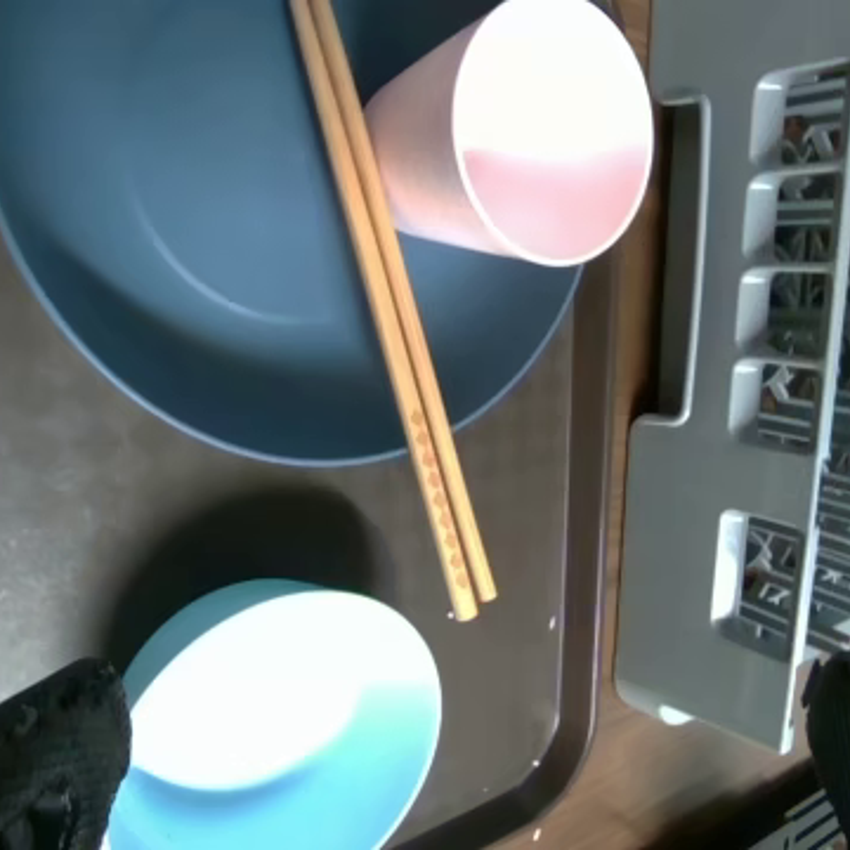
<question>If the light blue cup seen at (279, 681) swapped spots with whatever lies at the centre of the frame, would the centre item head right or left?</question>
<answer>left</answer>
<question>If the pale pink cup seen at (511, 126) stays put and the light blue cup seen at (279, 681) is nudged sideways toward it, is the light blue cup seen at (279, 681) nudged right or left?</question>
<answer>right</answer>
